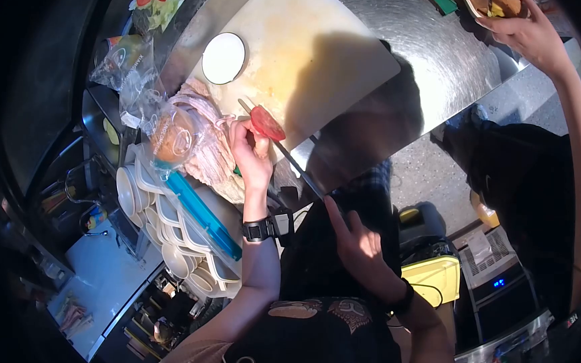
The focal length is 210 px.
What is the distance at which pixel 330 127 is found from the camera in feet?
1.094

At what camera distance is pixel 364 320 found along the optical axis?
0.770 ft

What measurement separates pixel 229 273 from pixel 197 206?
18.0 centimetres

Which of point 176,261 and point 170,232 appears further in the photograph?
point 176,261

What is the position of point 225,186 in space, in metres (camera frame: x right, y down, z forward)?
(-0.141, 0.010, 0.429)

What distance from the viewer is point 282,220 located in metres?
0.339

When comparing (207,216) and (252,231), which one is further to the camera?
(207,216)

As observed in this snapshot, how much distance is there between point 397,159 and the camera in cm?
102.5

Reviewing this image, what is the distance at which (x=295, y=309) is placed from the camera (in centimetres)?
26.6

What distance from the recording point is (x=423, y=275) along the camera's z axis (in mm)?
671

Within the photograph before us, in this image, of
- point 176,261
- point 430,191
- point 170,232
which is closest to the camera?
point 170,232

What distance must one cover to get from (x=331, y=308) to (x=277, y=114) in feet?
1.082

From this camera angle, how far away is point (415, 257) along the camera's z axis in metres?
0.725

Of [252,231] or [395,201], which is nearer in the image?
[252,231]

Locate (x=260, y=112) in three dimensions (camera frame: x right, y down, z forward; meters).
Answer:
(-0.050, -0.115, 0.326)

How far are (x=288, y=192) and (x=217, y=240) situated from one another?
17.7 cm

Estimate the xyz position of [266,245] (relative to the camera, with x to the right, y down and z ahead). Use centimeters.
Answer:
(-4.4, 11.4, 35.5)

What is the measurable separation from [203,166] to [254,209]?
12.9 cm

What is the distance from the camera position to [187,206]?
370mm

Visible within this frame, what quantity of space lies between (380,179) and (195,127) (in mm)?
628

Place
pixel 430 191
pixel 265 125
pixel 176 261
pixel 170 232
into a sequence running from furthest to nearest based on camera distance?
pixel 430 191 → pixel 176 261 → pixel 170 232 → pixel 265 125

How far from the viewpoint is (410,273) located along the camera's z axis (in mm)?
706

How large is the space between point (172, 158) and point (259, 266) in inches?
9.71
